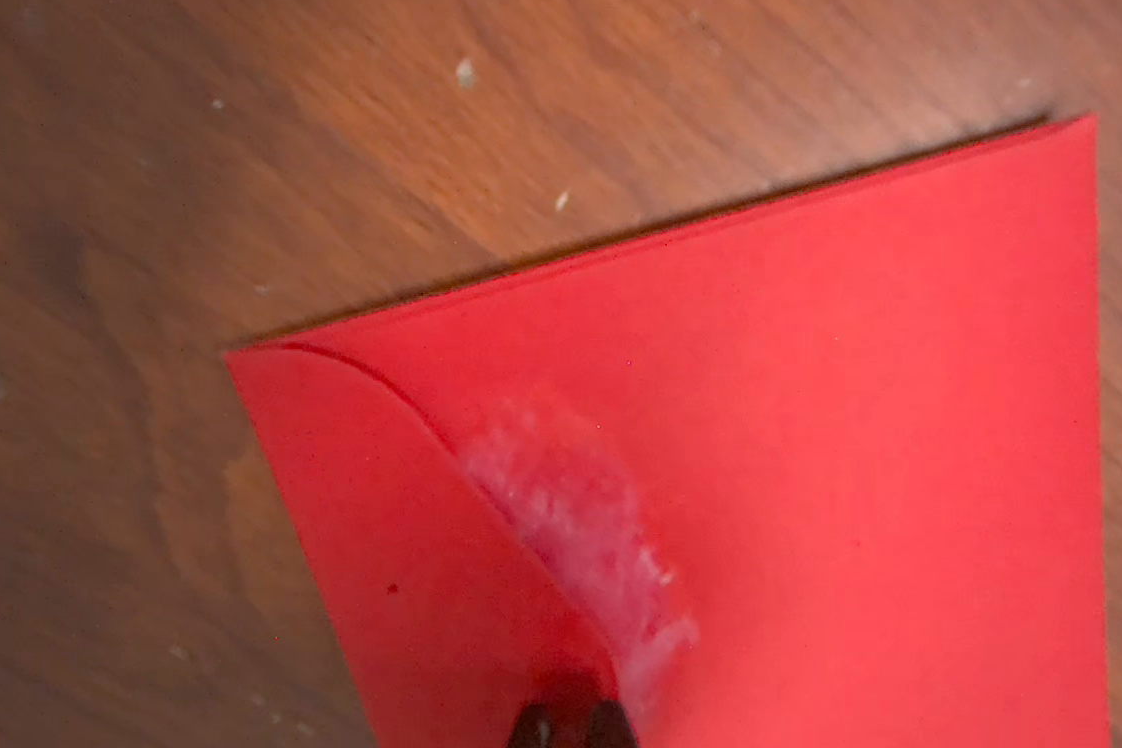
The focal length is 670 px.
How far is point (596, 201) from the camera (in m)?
0.09
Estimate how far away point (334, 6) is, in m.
0.08
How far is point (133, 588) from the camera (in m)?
0.09
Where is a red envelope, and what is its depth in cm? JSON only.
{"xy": [705, 471], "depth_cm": 9.1}
